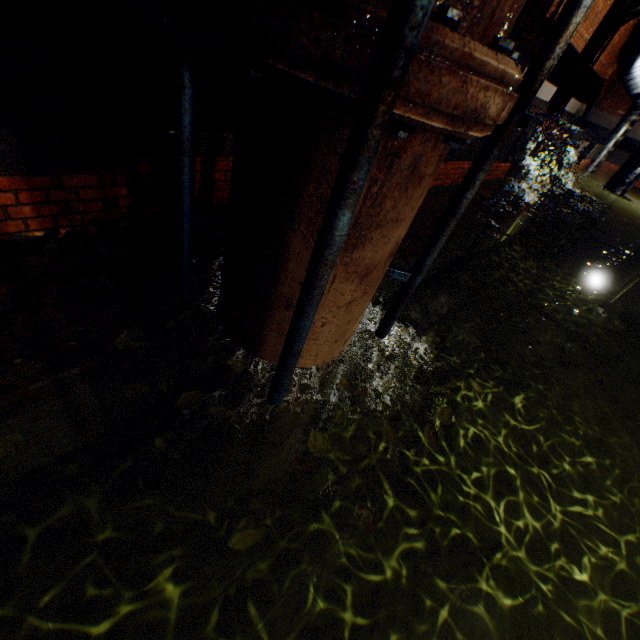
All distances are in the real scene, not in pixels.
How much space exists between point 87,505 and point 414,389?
20.8 ft

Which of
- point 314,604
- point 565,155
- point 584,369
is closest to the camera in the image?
point 314,604

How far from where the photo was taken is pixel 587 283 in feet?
49.9

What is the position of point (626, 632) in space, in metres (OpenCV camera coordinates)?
(5.04, 5.13, 5.26)

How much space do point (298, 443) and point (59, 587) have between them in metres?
3.42

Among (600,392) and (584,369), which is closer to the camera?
(600,392)

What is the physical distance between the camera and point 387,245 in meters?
1.61

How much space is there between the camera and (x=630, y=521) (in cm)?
682

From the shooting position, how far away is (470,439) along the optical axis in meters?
7.39

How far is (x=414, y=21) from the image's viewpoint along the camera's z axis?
743mm

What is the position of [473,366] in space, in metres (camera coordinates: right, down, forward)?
(4.33, 1.31, 9.03)

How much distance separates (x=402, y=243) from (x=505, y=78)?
6.06m

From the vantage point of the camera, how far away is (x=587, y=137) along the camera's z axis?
53.5 ft

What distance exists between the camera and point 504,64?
3.41 ft

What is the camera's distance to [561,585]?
18.5 ft

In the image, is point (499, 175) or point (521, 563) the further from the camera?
point (499, 175)

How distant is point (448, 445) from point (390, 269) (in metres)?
6.30

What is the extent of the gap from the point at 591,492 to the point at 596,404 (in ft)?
11.6

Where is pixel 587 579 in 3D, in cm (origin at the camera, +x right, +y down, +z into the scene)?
(486, 471, 581)

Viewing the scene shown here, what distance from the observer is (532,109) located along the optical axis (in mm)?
11789

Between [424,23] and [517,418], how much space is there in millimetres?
9528

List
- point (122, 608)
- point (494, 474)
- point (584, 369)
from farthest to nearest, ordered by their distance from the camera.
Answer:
point (584, 369), point (494, 474), point (122, 608)

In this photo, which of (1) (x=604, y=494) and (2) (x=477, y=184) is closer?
(2) (x=477, y=184)
